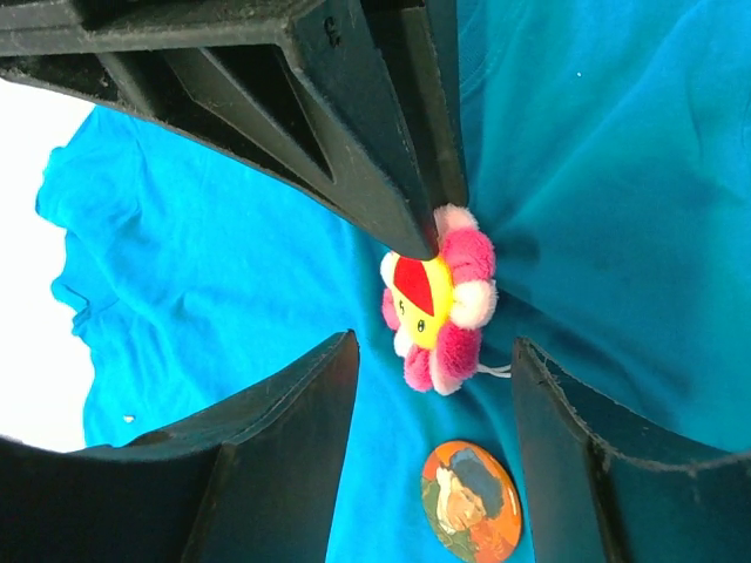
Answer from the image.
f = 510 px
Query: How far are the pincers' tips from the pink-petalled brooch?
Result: Measured at the fingertips, my distance to the pink-petalled brooch is 1.5cm.
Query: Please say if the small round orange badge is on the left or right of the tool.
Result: Measured against the claw, the small round orange badge lies right.
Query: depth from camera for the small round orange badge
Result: Relative to the camera, the small round orange badge sits at a depth of 17.5cm.
